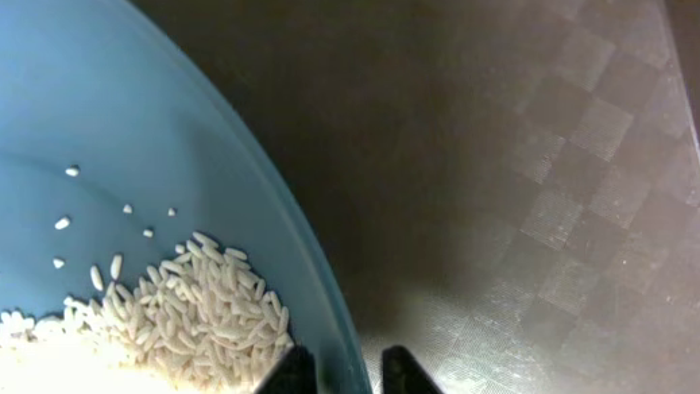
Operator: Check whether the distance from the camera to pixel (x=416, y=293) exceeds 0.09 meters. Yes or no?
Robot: Yes
